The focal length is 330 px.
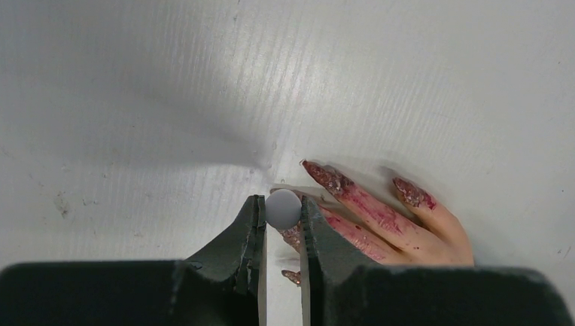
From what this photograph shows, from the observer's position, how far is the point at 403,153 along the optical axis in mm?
206

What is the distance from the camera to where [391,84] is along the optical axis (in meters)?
0.181

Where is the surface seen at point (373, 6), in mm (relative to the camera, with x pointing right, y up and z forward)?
(42, 76, 159)

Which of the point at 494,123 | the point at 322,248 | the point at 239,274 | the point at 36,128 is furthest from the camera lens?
the point at 494,123

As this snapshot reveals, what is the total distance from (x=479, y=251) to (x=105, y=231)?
290 mm

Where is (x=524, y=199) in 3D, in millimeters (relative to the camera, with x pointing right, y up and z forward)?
(199, -30, 271)

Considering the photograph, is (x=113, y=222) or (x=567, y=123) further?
(x=567, y=123)

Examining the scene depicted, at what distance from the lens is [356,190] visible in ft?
0.615

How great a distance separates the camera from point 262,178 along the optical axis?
0.591ft

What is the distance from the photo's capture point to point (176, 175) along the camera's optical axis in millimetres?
163

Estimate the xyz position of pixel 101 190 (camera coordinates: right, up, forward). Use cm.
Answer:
(-8.8, -1.3, 15.4)

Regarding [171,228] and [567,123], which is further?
[567,123]

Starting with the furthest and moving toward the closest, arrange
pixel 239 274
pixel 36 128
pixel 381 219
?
pixel 381 219 > pixel 36 128 > pixel 239 274

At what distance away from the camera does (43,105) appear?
0.433 feet

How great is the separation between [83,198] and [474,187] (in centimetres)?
25.3

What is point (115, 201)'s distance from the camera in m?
0.159

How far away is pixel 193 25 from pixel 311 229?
3.85 inches

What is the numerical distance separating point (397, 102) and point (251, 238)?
0.432ft

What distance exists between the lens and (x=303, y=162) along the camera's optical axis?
18.4cm

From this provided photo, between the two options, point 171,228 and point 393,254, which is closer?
point 171,228

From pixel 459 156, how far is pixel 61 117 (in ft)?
0.759

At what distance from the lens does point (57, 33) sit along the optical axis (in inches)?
4.86

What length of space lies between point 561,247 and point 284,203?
13.94 inches
